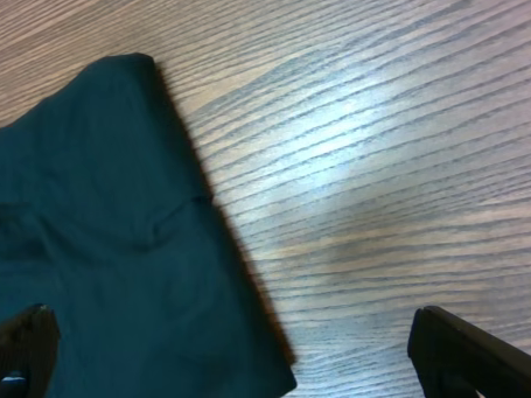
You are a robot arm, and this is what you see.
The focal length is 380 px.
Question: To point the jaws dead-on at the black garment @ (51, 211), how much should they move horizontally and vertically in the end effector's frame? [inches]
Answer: Left: 5.7 inches / down: 2.7 inches

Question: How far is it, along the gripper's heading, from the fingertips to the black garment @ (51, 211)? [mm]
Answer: 188 millimetres

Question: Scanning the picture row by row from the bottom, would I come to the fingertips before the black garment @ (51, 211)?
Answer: Yes

